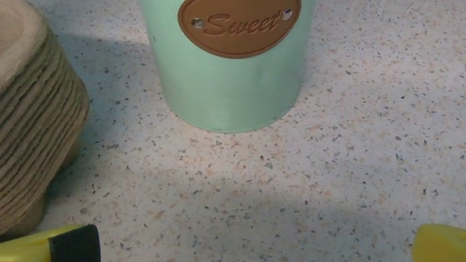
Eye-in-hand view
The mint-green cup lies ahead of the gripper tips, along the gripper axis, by 10 centimeters.
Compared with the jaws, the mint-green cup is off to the left.
